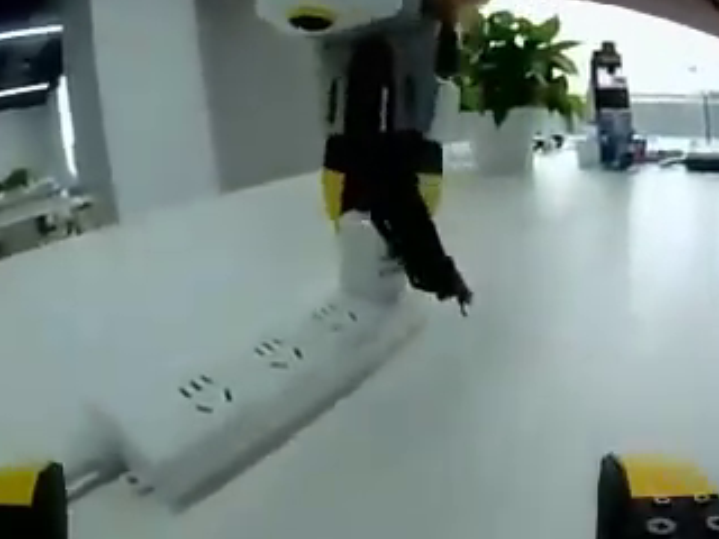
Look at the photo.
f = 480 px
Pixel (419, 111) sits 10 inches from the camera.
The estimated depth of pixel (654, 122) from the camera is 70 inches.
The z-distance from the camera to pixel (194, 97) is 109 inches.
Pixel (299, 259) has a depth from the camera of 19 inches.
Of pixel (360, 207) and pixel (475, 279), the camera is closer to pixel (360, 207).
